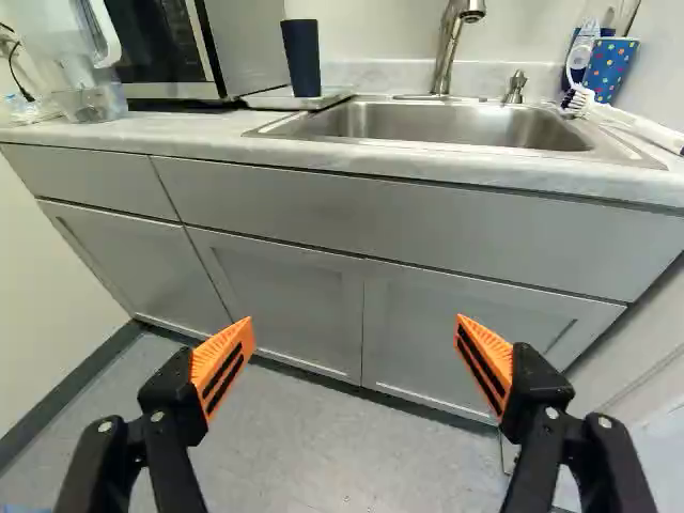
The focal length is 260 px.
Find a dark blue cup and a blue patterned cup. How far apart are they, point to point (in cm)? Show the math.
Dark blue cup: pixel (300, 32), depth ≈ 52.9 cm
Blue patterned cup: pixel (613, 53), depth ≈ 51.4 cm
Difference in the image plane ≈ 67.1 cm
Depth difference = 52.9 - 51.4 = 1.5 cm
Total distance = √(difference in the image plane² + depth difference²) = √(67.1² + 1.5²) = 67.1 cm
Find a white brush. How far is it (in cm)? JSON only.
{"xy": [580, 104], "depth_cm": 49.8}
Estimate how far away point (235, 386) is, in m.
0.914
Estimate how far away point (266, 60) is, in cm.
63.1
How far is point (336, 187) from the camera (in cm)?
42.8
